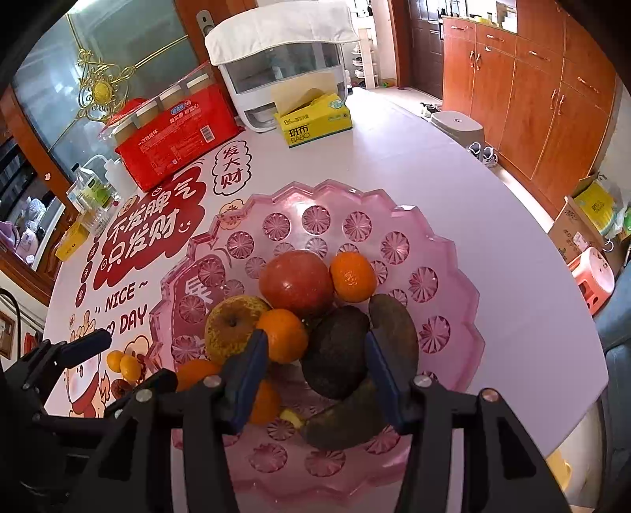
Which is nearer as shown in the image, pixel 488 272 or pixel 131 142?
pixel 488 272

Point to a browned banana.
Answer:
(394,327)

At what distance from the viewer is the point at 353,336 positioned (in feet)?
0.547

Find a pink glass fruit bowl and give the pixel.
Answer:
(398, 220)

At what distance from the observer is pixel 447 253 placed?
0.556 ft

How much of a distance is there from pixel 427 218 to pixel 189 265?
0.917 feet

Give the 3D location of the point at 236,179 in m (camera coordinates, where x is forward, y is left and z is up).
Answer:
(0.396, 0.145, 0.166)

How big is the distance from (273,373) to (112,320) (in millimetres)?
314

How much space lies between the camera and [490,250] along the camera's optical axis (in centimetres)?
23.3

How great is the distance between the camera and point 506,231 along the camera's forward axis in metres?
0.240

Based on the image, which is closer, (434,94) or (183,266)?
(183,266)

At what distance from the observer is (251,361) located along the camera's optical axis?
93 mm

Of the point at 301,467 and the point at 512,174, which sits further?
the point at 512,174

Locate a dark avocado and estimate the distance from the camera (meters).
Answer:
[335, 351], 0.163 meters

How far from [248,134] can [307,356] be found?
1.746 ft

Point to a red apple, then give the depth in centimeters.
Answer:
(296, 283), 18.8 centimeters

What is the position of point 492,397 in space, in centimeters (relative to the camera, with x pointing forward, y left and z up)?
(6.1, -6.4, -4.6)

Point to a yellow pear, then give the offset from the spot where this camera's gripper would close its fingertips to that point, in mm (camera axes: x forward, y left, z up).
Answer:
(233, 329), offset (46, 65, -8)

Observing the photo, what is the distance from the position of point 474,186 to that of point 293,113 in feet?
1.133

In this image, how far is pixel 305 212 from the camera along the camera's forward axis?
244mm

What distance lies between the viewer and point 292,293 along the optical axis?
0.188 m

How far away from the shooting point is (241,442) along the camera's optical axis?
0.481 feet
